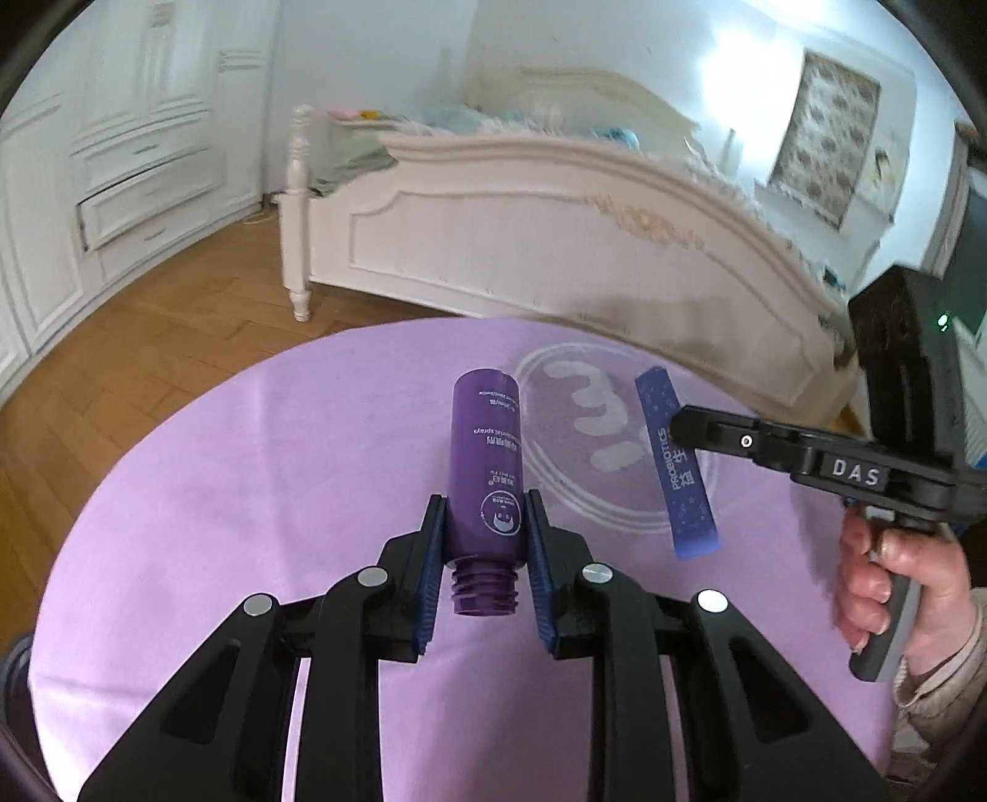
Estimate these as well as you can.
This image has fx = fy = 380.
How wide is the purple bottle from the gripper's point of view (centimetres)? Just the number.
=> 2.4
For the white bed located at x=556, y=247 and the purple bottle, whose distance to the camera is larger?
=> white bed
